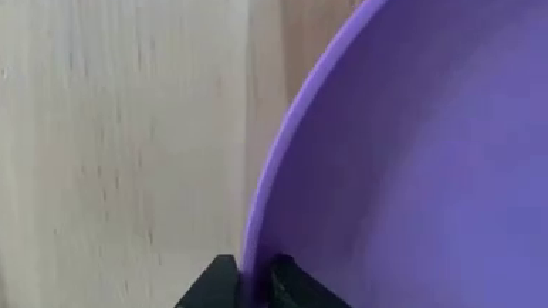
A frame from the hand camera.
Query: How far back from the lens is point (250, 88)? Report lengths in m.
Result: Roughly 0.103 m from the viewpoint.
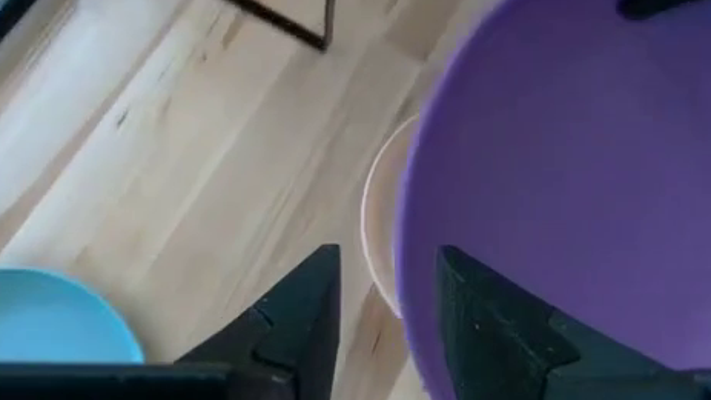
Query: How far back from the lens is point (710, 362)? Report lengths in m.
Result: Roughly 0.198 m from the viewpoint.
